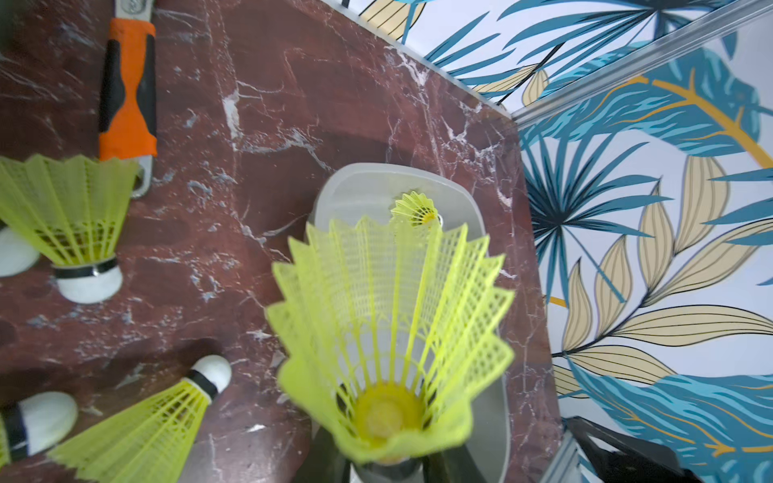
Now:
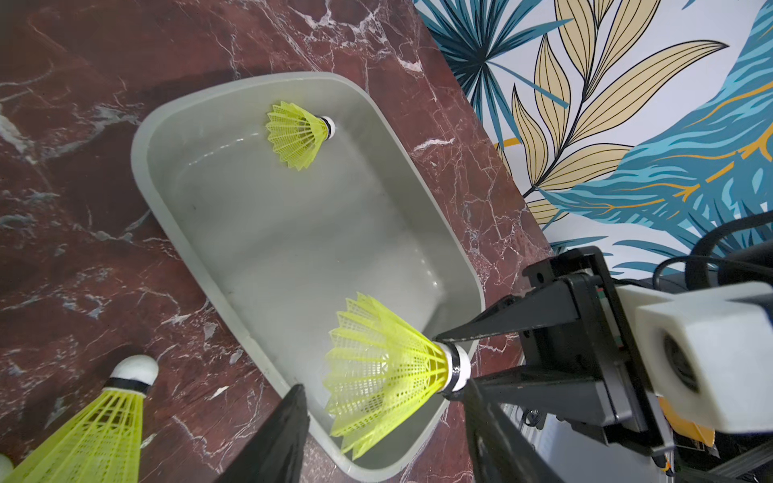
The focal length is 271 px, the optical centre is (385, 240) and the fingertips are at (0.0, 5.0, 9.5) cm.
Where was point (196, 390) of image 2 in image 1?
[240, 416]
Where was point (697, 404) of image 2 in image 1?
out of view
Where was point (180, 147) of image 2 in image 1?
[338, 192]
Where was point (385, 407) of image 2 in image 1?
out of view
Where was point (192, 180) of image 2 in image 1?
[328, 217]
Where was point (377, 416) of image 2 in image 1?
out of view
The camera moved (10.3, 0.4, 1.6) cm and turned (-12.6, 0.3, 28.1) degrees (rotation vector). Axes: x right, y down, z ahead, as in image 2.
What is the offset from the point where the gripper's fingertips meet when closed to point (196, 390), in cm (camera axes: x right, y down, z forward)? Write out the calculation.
Same point in image 1: (240, 416)
Lens distortion: small
Without the rotation = (240, 416) rotated by (12.6, -0.3, -28.1) degrees = (331, 383)
Parallax in x = 331 - 196 = 135 px
Pixels from centre = 331 - 385 = -54 px
Depth = (focal length * move right - pixels from centre * move ahead) / parallax = (271 * 10.3 - (-54) * 1.6) / 135 = (2791.3 - (-86.4)) / 135 = 2877.7 / 135 = 21.3 cm
Right of the camera ≈ -14.9 cm
Down from the camera ≈ 11.0 cm
Offset = (right, down, depth) - fingertips = (-14.9, 11.0, 21.3) - (0.0, 5.0, 9.5) = (-14.9, 6.0, 11.8) cm
Is that point where the fingertips would close? no
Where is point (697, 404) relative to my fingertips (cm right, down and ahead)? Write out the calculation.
Same point in image 1: out of view, so can't triangulate
Depth by eye ≈ 9.9 cm
Right of the camera ≈ 11.5 cm
Down from the camera ≈ 5.6 cm
Offset = (right, down, depth) - fingertips = (11.5, 5.6, 9.9) - (0.0, 5.0, 9.5) = (11.5, 0.6, 0.4) cm
Is that point where the fingertips would close? no
